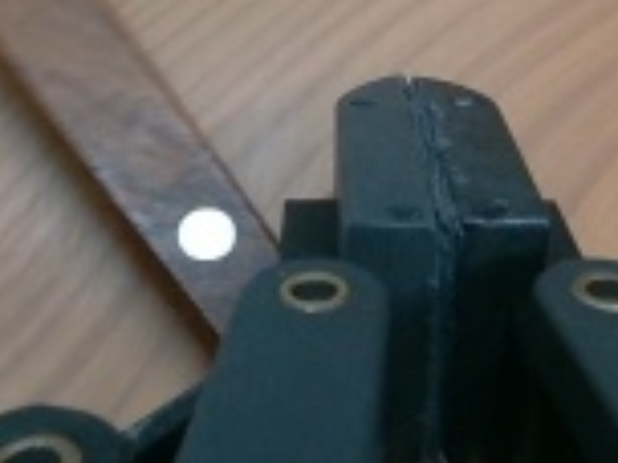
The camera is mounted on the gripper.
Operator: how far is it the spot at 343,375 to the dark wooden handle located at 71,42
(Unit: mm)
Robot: 67
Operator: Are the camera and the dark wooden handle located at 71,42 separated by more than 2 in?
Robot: yep
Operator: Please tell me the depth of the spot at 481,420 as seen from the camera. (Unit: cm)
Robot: 8.4
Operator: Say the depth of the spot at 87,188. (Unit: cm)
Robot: 10.9
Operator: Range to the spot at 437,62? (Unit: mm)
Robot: 122
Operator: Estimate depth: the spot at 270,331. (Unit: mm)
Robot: 69
